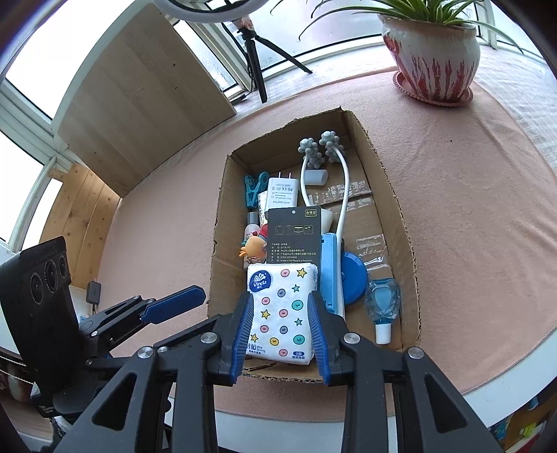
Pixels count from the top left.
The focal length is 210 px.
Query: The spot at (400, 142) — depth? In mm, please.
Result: 227 mm.
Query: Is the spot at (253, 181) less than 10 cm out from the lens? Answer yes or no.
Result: No.
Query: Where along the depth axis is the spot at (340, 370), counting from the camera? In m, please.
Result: 0.064 m.
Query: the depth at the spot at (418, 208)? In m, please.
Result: 0.191 m.
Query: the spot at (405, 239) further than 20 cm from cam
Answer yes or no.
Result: No.
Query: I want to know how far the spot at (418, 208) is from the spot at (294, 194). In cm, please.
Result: 13.8 cm.
